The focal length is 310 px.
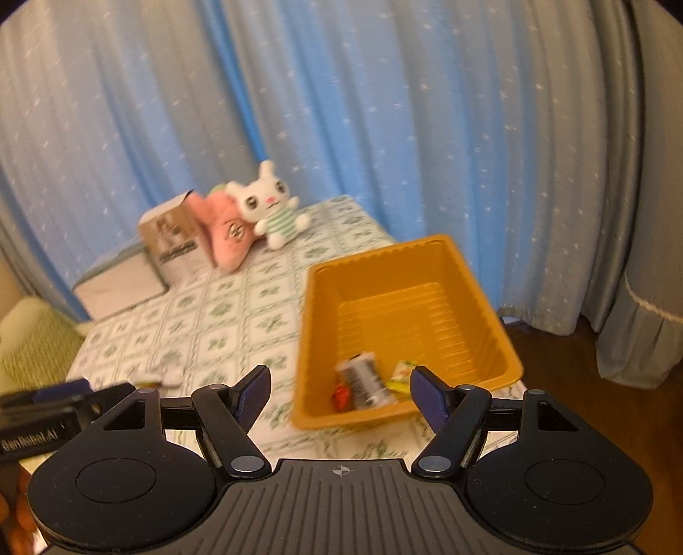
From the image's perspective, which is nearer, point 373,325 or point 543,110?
point 373,325

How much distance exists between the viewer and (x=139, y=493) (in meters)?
0.041

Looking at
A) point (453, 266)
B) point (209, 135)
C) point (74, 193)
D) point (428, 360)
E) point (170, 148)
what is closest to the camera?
point (428, 360)

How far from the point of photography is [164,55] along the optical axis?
61.2cm

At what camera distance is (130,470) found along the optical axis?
0.047 m

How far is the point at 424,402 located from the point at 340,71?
0.867 meters

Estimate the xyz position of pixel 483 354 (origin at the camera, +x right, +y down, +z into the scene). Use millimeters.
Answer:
(152, 62, 314)

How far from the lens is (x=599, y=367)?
94.9 centimetres

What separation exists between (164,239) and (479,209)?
0.898 metres

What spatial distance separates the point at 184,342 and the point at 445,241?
0.469 meters

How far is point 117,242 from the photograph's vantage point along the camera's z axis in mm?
992

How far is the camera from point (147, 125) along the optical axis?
0.740 meters

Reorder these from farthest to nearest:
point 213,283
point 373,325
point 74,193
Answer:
point 74,193 > point 213,283 > point 373,325

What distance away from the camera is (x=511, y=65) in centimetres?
62.3

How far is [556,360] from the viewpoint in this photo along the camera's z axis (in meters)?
1.063

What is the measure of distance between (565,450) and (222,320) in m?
0.559

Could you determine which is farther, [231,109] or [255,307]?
[231,109]

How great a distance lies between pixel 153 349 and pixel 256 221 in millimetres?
348

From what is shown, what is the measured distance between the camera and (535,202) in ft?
2.962

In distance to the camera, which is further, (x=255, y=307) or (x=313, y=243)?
(x=313, y=243)

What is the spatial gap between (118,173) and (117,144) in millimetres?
101

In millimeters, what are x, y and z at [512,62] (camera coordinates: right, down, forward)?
(481, -649, 615)

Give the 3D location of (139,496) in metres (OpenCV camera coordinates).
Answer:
(-0.036, 0.036, 0.041)
